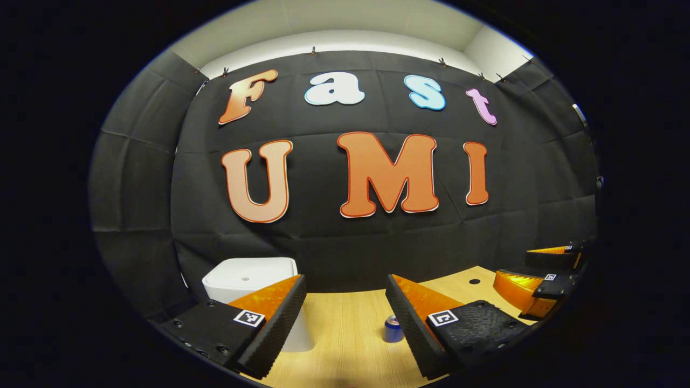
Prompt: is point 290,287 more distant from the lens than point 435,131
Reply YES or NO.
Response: NO

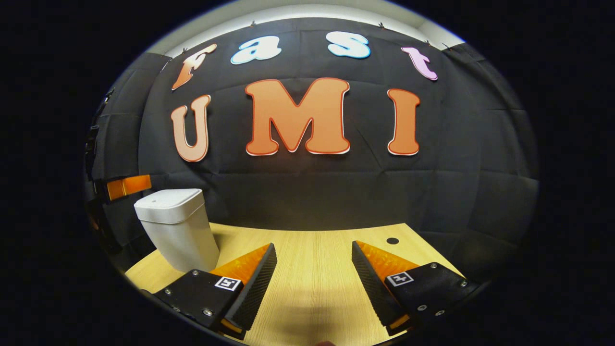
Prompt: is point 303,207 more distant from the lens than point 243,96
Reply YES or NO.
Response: YES

